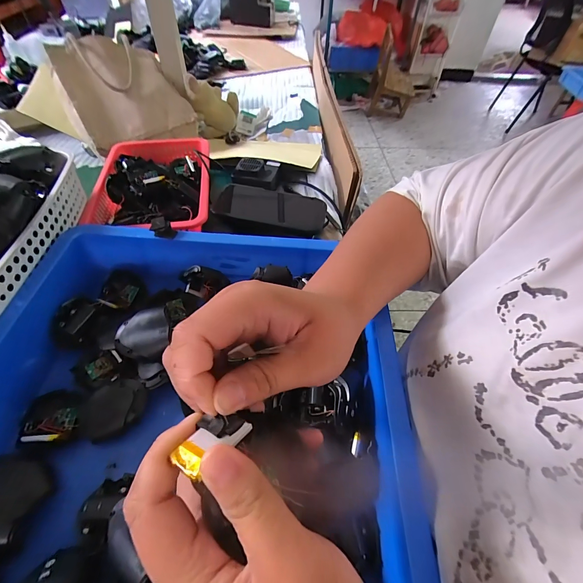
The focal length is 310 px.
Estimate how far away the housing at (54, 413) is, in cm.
29.3
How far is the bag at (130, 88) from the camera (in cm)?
56.9
